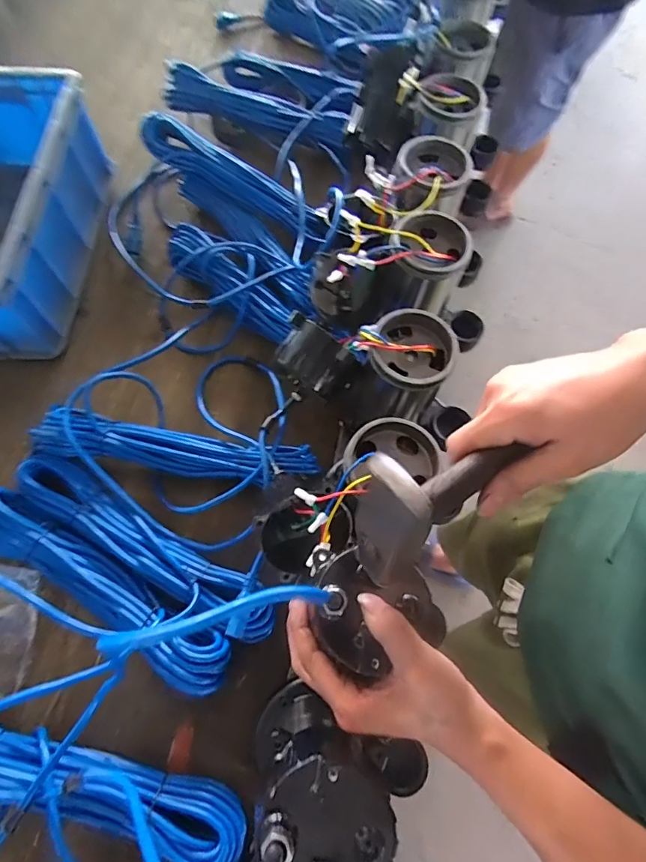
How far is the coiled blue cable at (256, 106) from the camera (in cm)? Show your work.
Edges: (165, 85), (344, 137)
Physical size ≈ 31.8 cm
Size in the image = √((344 - 165)² + (137 - 85)²) = 186 px
Focal length ≈ 460 px
Depth = focal length × physical size / size in the image = 460 × 31.8 / 186 = 78.6 cm
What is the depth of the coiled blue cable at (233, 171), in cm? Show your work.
Edges: (140, 129), (319, 240)
Physical size ≈ 32.8 cm
Size in the image = √((319 - 140)² + (240 - 129)²) = 211 px
Depth = focal length × physical size / size in the image = 460 × 32.8 / 211 = 71.5 cm
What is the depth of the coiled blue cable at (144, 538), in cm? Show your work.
Edges: (22, 463), (271, 628)
Physical size ≈ 34.2 cm
Size in the image = √((271 - 22)² + (628 - 463)²) = 299 px
Depth = focal length × physical size / size in the image = 460 × 34.2 / 299 = 52.6 cm
